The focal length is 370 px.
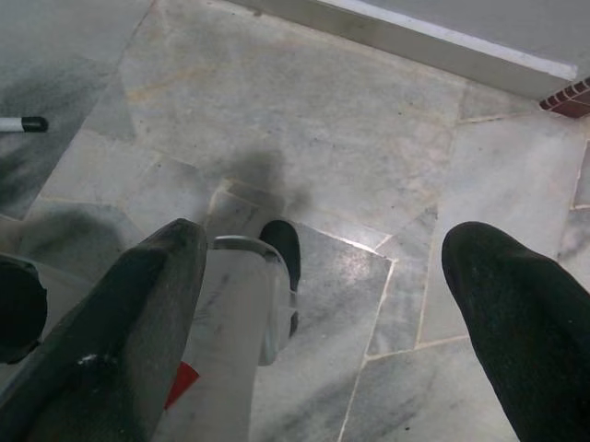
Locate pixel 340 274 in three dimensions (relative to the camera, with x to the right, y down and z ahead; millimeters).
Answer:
(80, 91, 626)

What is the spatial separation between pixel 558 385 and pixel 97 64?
781 millimetres

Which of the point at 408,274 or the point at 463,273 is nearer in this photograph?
the point at 463,273

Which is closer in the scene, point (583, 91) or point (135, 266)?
point (135, 266)

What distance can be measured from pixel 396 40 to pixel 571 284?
1.982 ft

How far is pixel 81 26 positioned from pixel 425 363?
83.6 cm

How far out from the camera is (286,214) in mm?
636

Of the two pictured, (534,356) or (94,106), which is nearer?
(534,356)

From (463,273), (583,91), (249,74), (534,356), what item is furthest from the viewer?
(249,74)

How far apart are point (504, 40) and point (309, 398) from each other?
61.9 cm

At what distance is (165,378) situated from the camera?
0.250 feet

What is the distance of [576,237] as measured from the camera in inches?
23.69

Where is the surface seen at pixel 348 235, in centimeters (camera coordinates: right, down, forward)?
(9.4, 2.5, 62.8)

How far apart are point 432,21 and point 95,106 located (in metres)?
0.573

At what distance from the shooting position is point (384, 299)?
620mm

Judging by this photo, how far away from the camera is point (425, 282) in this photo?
61.6 cm

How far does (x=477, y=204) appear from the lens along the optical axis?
61.5 centimetres

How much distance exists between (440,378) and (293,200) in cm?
37.9

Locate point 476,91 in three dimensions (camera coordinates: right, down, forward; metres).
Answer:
(0.305, -0.215, 0.616)

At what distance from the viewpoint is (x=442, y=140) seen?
62.0 centimetres

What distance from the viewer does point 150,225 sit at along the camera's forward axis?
0.654 m

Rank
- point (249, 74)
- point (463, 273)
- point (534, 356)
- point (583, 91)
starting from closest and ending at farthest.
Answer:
1. point (534, 356)
2. point (463, 273)
3. point (583, 91)
4. point (249, 74)

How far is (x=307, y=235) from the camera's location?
63.2 centimetres
